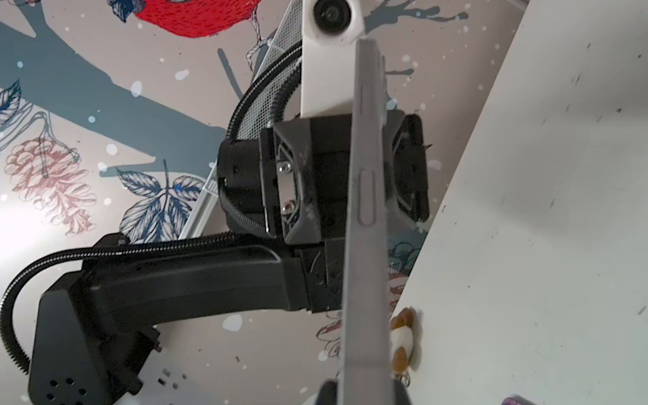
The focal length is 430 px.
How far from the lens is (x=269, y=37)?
742 mm

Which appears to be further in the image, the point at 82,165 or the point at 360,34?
the point at 82,165

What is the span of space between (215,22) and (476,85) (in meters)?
0.481

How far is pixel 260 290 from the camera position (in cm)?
36.5

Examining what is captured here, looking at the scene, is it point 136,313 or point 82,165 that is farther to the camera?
point 82,165

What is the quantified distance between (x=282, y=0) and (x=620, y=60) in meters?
0.533

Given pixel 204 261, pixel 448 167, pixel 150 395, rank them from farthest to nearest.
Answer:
1. pixel 448 167
2. pixel 150 395
3. pixel 204 261

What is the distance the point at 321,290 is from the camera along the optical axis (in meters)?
0.359

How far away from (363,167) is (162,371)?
1.345ft

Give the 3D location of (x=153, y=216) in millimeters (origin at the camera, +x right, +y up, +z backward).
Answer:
(-285, -16, -773)

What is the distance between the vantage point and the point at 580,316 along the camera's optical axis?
14.23 inches

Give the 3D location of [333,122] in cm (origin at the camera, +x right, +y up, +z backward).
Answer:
(0.7, 4.5, -25.0)

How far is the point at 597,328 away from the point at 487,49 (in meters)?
0.569

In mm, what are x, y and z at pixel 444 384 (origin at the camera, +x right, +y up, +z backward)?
(145, -197, -524)

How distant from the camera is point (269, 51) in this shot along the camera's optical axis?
70.6 centimetres

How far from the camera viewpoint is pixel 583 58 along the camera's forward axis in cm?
48.5

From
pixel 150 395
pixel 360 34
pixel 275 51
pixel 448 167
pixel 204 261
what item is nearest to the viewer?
pixel 360 34

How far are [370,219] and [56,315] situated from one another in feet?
1.153

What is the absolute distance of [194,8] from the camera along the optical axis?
2.388 ft

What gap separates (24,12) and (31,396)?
23.31 inches

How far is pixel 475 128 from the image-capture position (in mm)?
712

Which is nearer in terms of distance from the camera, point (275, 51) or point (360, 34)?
point (360, 34)

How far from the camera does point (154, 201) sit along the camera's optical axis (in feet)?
2.528
